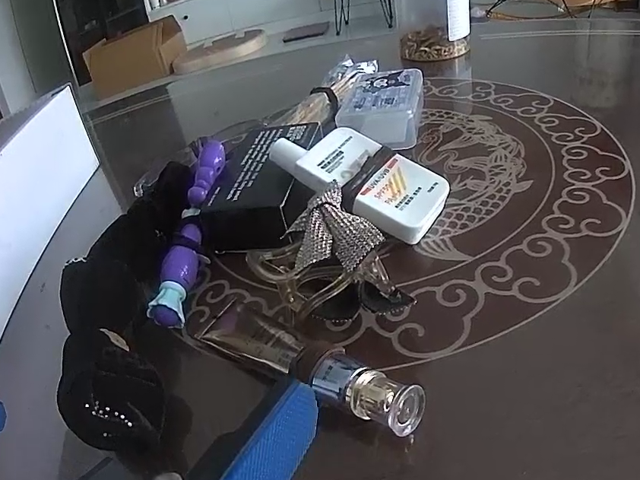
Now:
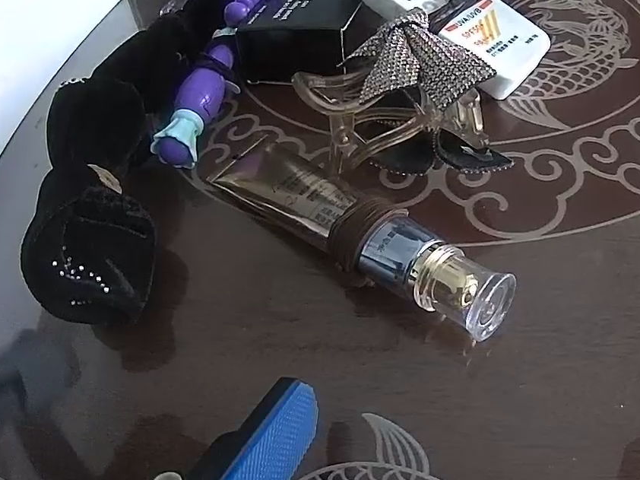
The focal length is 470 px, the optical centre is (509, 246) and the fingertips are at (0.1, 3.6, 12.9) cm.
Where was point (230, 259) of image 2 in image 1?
[221, 398]
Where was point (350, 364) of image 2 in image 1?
[316, 468]
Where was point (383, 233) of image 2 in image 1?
[324, 367]
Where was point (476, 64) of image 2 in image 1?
[371, 233]
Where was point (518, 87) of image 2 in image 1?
[428, 231]
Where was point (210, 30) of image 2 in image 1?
[178, 212]
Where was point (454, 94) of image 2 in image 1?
[358, 259]
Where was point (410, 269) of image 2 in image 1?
[345, 391]
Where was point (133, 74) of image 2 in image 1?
[122, 252]
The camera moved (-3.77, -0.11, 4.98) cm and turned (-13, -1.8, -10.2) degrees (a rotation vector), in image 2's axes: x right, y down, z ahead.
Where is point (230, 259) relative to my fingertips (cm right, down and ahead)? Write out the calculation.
Match in image 1: (221, 398)
Lens distortion: too large to triangulate
Depth ≈ 16.3 cm
Right of the camera ≈ -11.1 cm
Down from the camera ≈ 0.5 cm
Offset = (right, down, depth) - fingertips = (-11.1, 0.5, 16.3) - (0.1, 3.6, 12.9) = (-11.2, -3.1, 3.4) cm
Between the fingers? no
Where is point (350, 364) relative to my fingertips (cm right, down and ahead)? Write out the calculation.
Match in image 1: (316, 468)
Lens distortion: too large to triangulate
Depth ≈ 14.6 cm
Right of the camera ≈ -5.3 cm
Down from the camera ≈ 3.9 cm
Offset = (right, down, depth) - fingertips = (-5.3, 3.9, 14.6) - (0.1, 3.6, 12.9) = (-5.4, 0.3, 1.7) cm
Between the fingers? no
